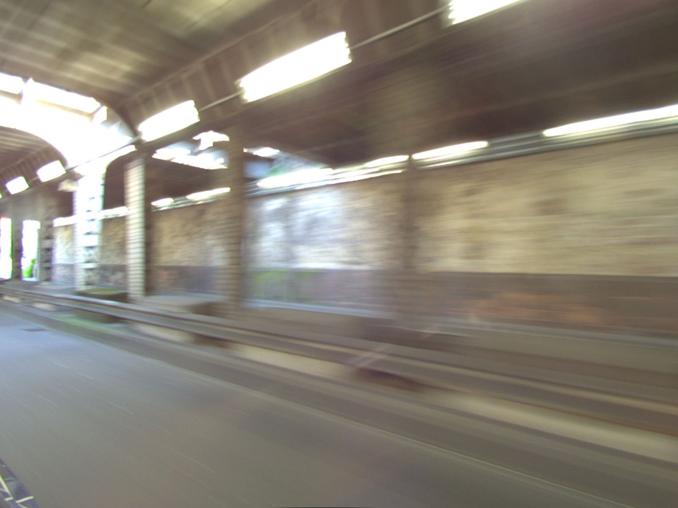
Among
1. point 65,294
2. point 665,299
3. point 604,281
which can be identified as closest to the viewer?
point 665,299

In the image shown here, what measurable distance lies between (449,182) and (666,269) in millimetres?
4871

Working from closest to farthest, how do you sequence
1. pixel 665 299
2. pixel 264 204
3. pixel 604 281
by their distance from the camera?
pixel 665 299 → pixel 604 281 → pixel 264 204

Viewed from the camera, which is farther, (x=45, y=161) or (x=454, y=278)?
(x=45, y=161)

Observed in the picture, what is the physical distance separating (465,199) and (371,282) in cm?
354

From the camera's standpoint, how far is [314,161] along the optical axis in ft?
48.8

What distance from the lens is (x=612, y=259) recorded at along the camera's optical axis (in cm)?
888

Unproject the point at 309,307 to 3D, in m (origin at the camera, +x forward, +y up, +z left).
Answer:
(12.45, -1.54, 0.86)

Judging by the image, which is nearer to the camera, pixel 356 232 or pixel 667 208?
pixel 667 208

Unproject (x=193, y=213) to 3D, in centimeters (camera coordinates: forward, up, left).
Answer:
(1887, 175, 659)

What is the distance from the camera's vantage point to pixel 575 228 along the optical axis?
9.30 metres

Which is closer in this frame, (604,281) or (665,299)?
(665,299)

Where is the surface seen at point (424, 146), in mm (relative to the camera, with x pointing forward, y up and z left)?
(4735, 1162, -947)

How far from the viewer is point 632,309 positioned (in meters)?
8.58

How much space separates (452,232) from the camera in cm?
1107

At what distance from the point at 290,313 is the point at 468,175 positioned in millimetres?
5760

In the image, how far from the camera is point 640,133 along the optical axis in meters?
8.58

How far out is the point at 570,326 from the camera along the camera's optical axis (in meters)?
8.77

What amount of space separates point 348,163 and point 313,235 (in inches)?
109

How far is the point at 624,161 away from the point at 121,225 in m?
23.4

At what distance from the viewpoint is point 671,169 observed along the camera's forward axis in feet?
27.2

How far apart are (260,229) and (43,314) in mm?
7455

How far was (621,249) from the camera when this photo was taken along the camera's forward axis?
879 cm
